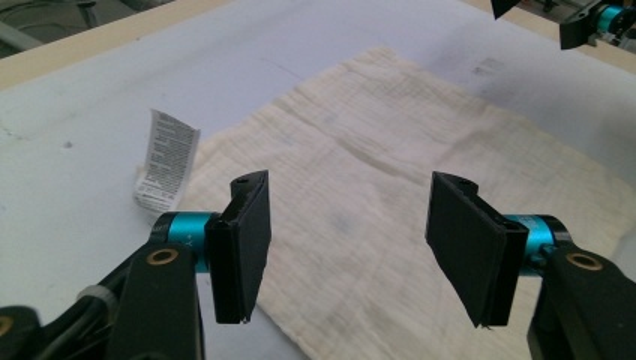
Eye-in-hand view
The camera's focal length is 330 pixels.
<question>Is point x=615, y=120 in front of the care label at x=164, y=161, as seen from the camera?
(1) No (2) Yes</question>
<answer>(1) No</answer>
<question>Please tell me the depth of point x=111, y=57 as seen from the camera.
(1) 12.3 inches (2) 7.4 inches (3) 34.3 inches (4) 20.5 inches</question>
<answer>(1) 12.3 inches</answer>
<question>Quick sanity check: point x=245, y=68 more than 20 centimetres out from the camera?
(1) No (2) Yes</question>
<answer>(2) Yes</answer>
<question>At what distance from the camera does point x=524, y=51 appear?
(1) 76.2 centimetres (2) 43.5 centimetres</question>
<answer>(2) 43.5 centimetres</answer>
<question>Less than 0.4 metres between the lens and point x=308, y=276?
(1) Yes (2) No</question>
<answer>(1) Yes</answer>
